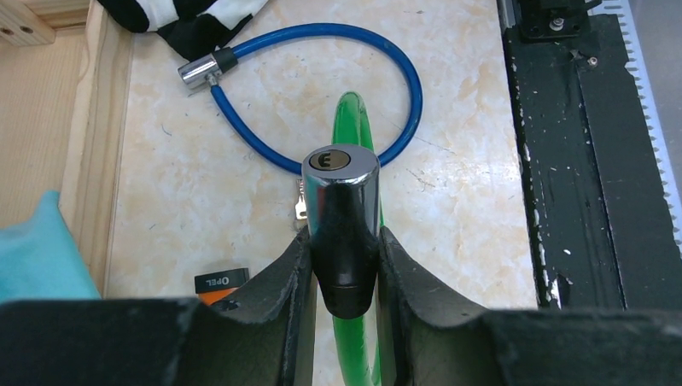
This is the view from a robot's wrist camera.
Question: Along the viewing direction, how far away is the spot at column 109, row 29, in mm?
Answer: around 388 millimeters

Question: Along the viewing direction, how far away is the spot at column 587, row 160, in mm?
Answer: around 344 millimeters

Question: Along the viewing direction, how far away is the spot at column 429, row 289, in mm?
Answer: around 85 millimeters

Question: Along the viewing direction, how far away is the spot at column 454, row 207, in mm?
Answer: around 347 millimeters

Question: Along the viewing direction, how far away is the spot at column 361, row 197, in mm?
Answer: around 95 millimeters

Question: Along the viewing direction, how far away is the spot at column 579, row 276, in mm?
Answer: around 319 millimeters

